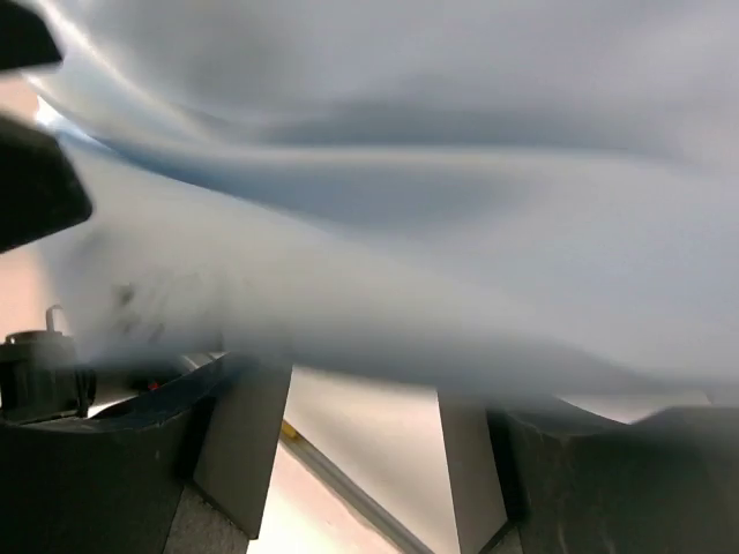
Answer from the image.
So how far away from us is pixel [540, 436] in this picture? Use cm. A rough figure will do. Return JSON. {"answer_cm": 6}
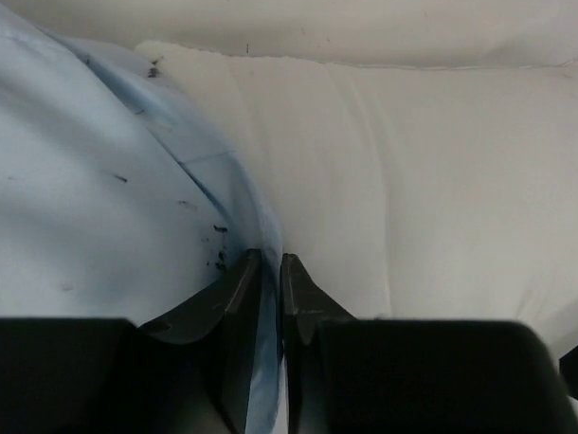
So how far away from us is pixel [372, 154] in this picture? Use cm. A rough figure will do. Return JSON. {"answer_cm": 22}
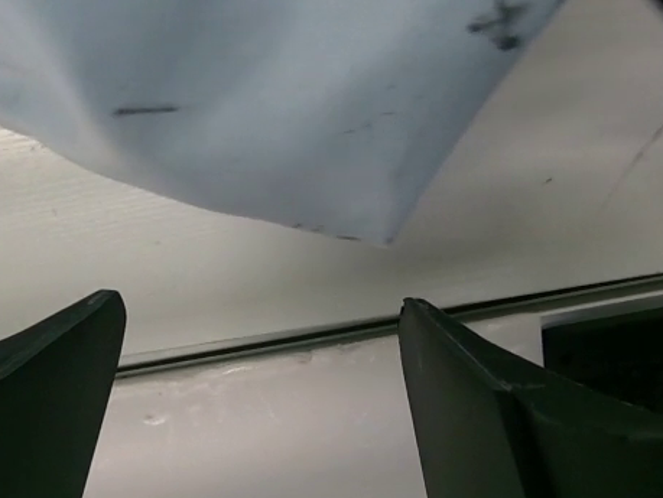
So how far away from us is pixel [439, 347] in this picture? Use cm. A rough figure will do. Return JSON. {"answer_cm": 11}
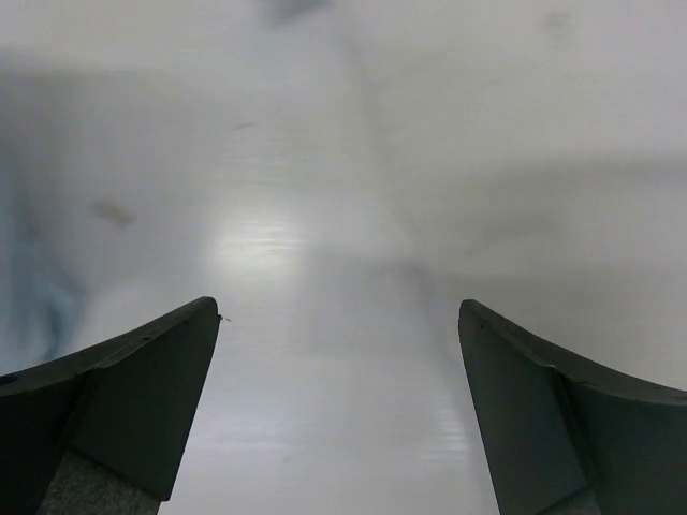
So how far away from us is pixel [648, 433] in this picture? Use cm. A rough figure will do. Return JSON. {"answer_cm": 5}
